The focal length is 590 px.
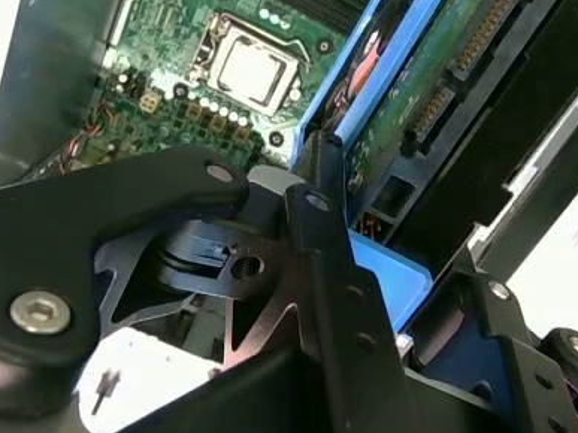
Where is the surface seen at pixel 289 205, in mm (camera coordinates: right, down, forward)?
(0, -2, 114)

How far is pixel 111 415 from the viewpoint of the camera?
58.0 centimetres

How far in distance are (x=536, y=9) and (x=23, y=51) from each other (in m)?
0.25

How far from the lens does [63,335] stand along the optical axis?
68 mm

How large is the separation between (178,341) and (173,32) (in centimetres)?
20.6

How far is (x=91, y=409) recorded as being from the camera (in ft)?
1.85

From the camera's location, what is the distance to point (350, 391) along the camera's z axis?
0.236ft

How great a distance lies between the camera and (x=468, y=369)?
4.24 inches

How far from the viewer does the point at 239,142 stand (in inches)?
17.08

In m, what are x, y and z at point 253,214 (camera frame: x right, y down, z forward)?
(-0.007, 0.000, 0.114)

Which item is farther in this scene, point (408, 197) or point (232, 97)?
point (232, 97)

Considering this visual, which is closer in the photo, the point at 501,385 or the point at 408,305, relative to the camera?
the point at 501,385

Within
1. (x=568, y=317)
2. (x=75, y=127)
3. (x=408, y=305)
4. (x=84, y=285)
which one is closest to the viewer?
(x=84, y=285)

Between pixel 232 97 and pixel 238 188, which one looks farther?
pixel 232 97

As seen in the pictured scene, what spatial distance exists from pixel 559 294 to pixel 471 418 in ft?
1.49

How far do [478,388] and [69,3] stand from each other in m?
0.30

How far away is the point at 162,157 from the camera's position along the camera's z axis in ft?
0.36

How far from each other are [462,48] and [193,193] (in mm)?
64

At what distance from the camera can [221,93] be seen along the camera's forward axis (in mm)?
418

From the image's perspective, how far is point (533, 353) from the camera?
3.89 inches

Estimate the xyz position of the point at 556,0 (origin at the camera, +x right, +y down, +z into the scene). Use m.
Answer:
(0.053, -0.043, 0.114)

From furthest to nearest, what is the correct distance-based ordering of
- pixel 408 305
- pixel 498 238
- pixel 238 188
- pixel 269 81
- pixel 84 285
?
pixel 269 81, pixel 498 238, pixel 408 305, pixel 238 188, pixel 84 285

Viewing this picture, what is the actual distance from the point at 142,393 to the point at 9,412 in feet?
1.80
